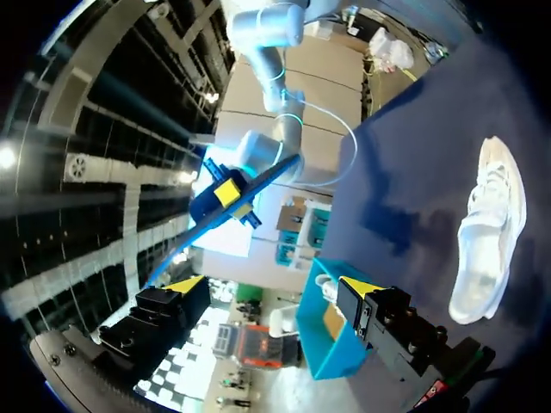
How far from the camera would you say the surface at <325, 147> is? (in m) Number only.
2.10
What depth would a depth sensor at the camera report for the surface at <374, 90>? (in m) Number only.
1.79
Is it the case that the surface at <157, 151> lies farther from the camera than the surface at <239, 115>?
yes
Estimate the distance between the camera and the surface at <130, 144>. (in m) Number only.
3.25
what is distance of the surface at <268, 132> to the camera
(in m) Number only.
2.02
Estimate the distance between the camera and the surface at <218, 343>. (in m) Number only.
2.33
Tell me the distance between the surface at <374, 90> and the surface at <218, 343>. (in m) Number only.
4.51
